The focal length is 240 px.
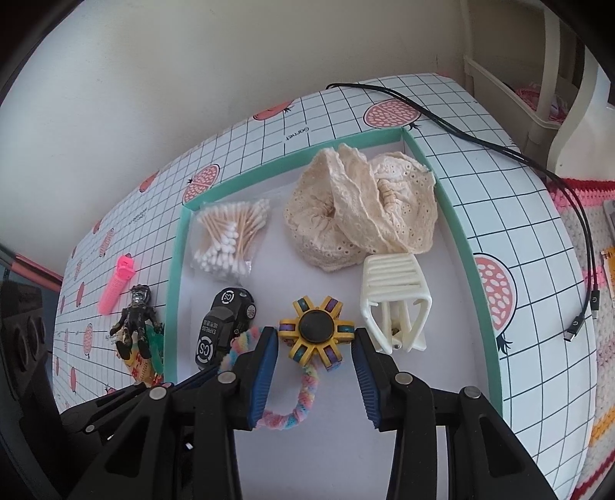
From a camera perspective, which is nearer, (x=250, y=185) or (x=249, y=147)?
(x=250, y=185)

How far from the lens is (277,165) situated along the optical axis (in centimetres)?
19.2

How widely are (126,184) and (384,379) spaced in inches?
25.97

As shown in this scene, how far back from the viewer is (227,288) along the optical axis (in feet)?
0.553

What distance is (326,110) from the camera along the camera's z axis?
0.788 ft

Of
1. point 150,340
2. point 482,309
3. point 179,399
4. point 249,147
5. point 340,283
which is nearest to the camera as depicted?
point 179,399

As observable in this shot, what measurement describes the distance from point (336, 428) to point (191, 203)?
23.9cm

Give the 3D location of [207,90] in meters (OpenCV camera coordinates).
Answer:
(-0.169, -0.300, 0.284)

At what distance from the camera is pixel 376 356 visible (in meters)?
0.087

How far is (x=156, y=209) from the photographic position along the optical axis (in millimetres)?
316

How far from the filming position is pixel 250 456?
0.128m

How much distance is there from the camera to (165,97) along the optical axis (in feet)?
0.905

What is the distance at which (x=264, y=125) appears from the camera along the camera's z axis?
27.4 centimetres

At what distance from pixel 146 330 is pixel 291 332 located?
16.5 centimetres

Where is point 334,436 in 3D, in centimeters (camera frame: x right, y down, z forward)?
(1.6, 10.5, 11.8)

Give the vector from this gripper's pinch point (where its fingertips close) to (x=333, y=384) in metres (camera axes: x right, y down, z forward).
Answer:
(0.015, 0.035, 0.002)

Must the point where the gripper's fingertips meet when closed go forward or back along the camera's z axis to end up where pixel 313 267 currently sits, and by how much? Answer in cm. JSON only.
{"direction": "forward", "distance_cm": 3.6}

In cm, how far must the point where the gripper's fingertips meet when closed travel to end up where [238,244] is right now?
8.9

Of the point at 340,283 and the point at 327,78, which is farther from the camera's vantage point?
the point at 327,78

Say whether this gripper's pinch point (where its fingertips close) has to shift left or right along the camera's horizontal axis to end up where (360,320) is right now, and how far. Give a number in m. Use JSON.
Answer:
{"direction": "right", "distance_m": 0.032}

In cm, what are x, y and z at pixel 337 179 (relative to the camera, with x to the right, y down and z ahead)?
(1.7, -4.9, 12.3)

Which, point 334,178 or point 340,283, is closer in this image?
point 334,178

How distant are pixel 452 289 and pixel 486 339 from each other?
41 mm

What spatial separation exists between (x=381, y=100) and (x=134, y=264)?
0.406m

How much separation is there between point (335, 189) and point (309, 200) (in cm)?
5.3

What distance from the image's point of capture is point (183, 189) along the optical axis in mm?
297

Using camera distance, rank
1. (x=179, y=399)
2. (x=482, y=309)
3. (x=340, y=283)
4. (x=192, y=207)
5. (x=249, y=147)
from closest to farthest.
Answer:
(x=179, y=399)
(x=482, y=309)
(x=340, y=283)
(x=192, y=207)
(x=249, y=147)
